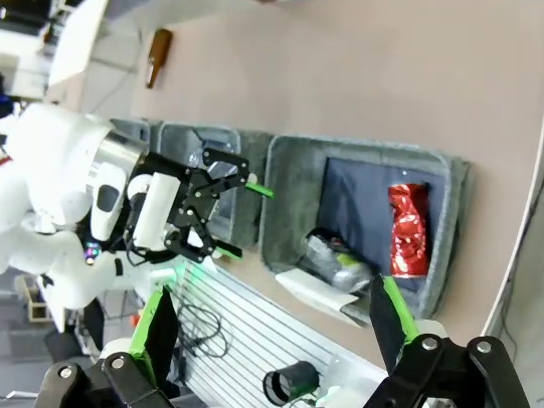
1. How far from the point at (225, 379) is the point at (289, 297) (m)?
0.481
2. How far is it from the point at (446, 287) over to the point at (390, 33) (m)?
0.399
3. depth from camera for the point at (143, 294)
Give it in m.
1.117
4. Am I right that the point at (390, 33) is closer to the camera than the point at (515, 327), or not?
yes
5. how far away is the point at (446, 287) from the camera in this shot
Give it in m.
0.448
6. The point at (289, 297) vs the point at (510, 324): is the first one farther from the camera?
no
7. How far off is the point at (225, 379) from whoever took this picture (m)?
0.949
